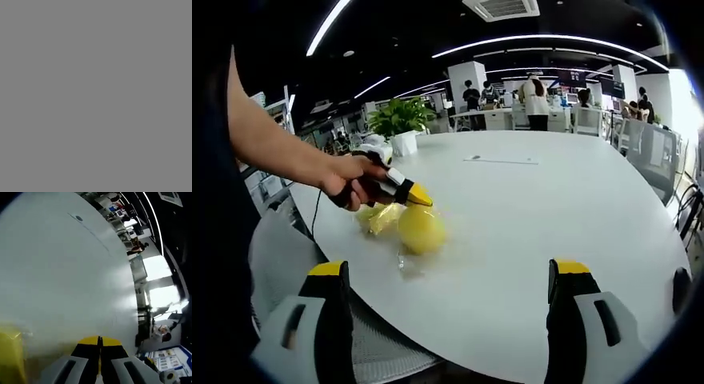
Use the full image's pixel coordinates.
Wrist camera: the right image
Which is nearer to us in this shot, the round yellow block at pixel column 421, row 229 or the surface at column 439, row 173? The round yellow block at pixel column 421, row 229.
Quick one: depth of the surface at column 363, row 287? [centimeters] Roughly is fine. ~22 centimeters.
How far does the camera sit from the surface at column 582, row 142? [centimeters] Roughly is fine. ~65 centimeters.
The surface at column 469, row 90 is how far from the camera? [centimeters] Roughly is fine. ~434 centimeters.
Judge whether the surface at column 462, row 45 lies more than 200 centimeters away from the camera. Yes.
